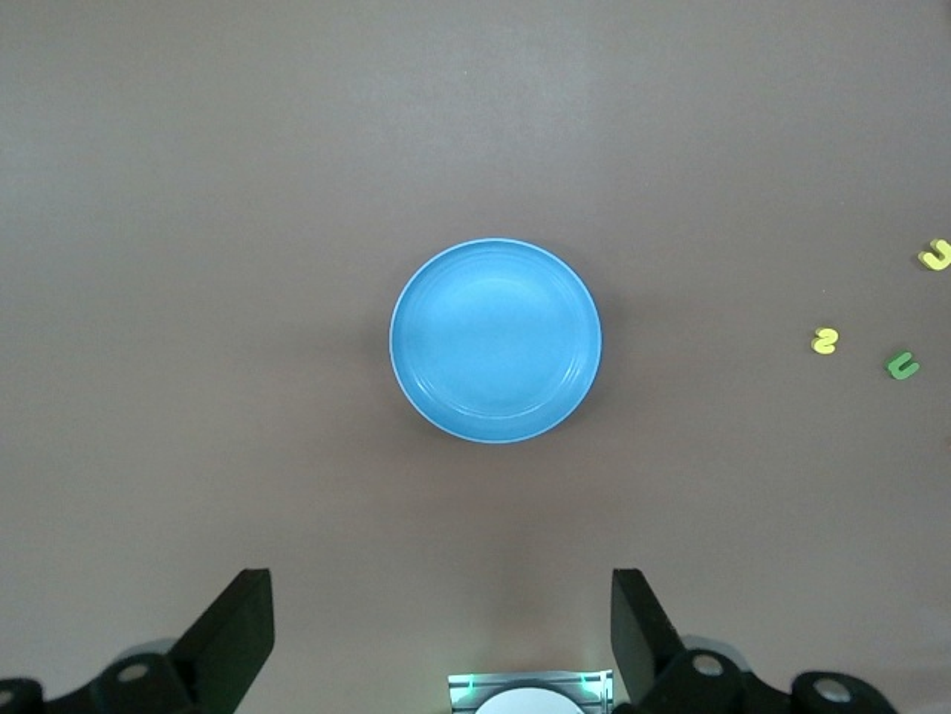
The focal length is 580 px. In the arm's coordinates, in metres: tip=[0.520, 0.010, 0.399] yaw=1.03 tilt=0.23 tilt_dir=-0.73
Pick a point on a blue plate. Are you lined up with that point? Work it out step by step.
Blue plate: at (494, 327)
Spot straight below the gripper: (487, 297)
Offset right in the image ≈ 0.007 m
Offset up in the image ≈ -0.029 m
Image right, in the arm's axes = (cos(yaw), sin(yaw)) = (cos(1.03), sin(1.03)) = (0.515, 0.857)
Image up, in the arm's axes = (-sin(yaw), cos(yaw)) = (-0.857, 0.515)
Move = offset right × image right + offset up × image up = 0.007 × (0.515, 0.857) + (-0.029) × (-0.857, 0.515) = (0.028, -0.009) m
Target = tip + move = (0.520, 0.010) + (0.028, -0.009) = (0.548, 0.001) m
Distance to move = √(0.028² + (-0.009)²) = 0.029 m
Lined up (within 0.02 m)? 0.029 ≥ 0.02, so no
